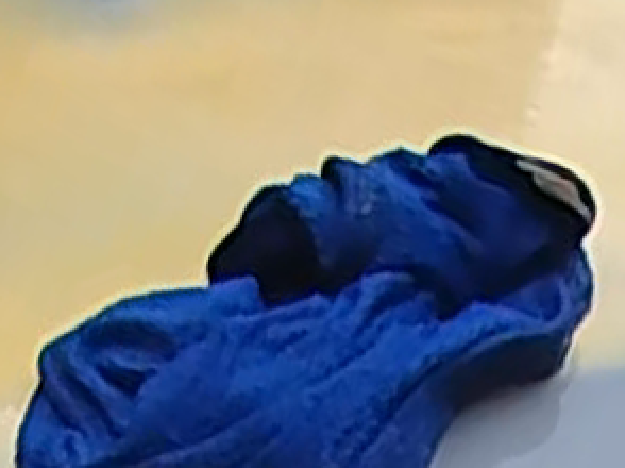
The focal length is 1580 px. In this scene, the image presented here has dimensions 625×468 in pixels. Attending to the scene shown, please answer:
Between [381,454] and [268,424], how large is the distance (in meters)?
0.034

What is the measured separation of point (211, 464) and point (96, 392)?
5.6cm

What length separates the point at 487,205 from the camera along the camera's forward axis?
532 mm

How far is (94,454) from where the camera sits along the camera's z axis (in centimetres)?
47.3

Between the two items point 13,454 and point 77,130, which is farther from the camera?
point 77,130

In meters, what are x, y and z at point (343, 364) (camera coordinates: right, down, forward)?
(0.009, 0.039, 0.470)

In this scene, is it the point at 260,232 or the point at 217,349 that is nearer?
the point at 217,349

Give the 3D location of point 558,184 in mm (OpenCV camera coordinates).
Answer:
(83, -17, 534)

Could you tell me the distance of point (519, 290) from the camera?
0.529 metres

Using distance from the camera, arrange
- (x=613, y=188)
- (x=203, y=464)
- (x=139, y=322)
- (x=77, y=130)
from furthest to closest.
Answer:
1. (x=77, y=130)
2. (x=613, y=188)
3. (x=139, y=322)
4. (x=203, y=464)

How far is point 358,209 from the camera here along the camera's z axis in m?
0.511

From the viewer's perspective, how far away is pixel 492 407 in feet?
1.715

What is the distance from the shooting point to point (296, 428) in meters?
0.457

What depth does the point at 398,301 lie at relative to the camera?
49.7 centimetres

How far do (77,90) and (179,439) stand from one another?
0.876 ft

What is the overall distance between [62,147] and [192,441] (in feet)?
0.802

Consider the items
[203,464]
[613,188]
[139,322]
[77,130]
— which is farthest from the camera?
[77,130]

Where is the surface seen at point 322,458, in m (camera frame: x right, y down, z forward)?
(0.003, 0.065, 0.452)

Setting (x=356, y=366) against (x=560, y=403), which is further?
(x=560, y=403)

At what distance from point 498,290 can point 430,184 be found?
0.042 metres

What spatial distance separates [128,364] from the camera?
49.4 centimetres

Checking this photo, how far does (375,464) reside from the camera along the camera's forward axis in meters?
0.455

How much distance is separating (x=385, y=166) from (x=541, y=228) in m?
0.057
